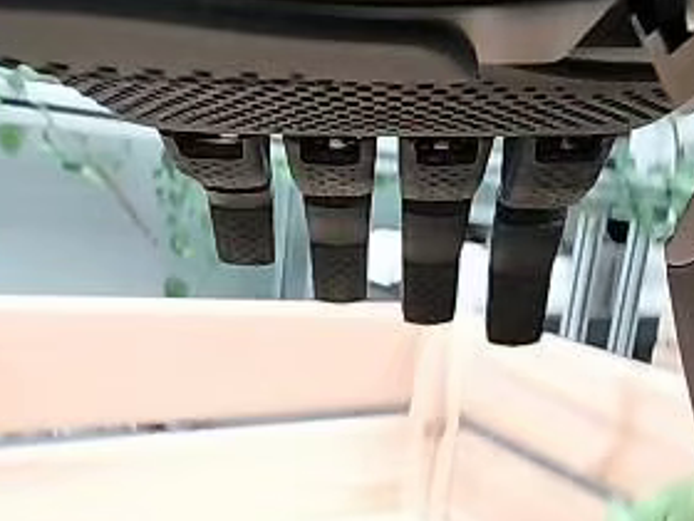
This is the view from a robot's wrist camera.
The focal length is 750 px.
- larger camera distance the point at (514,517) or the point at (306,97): point at (514,517)
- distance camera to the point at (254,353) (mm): 374
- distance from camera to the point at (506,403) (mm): 391
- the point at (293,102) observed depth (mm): 80
